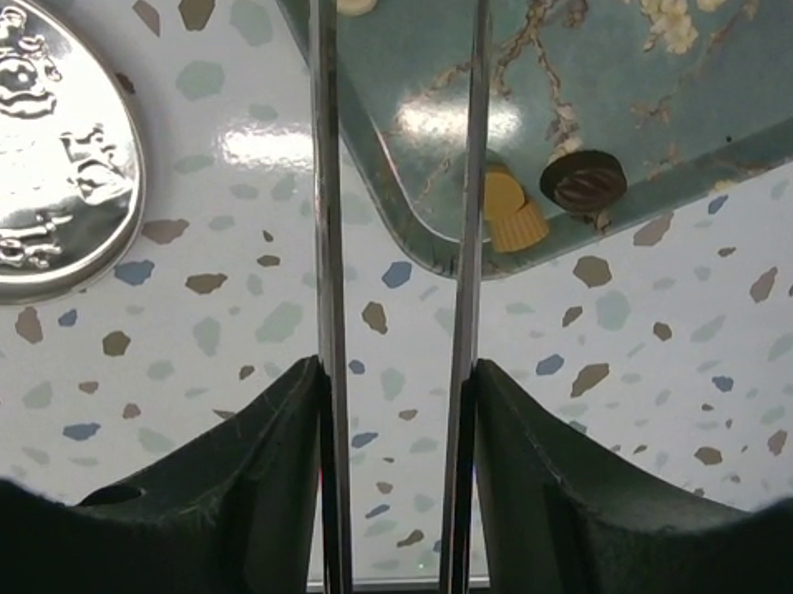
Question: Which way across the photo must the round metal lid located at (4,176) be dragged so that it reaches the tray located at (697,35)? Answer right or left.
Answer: right

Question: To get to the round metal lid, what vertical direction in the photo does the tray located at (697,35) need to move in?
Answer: down

